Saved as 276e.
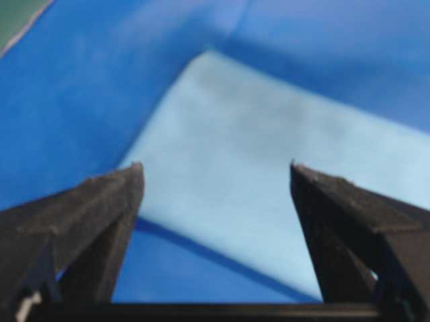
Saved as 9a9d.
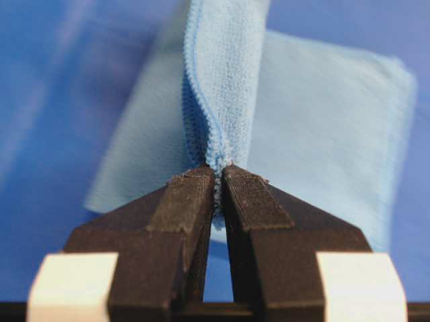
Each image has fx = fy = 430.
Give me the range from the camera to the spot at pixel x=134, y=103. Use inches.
10.6 inches, roughly.
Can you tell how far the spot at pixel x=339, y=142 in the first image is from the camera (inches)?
Approximately 11.8 inches.
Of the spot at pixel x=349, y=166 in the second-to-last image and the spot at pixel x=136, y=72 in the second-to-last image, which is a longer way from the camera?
The spot at pixel x=136, y=72 in the second-to-last image, I'd say.
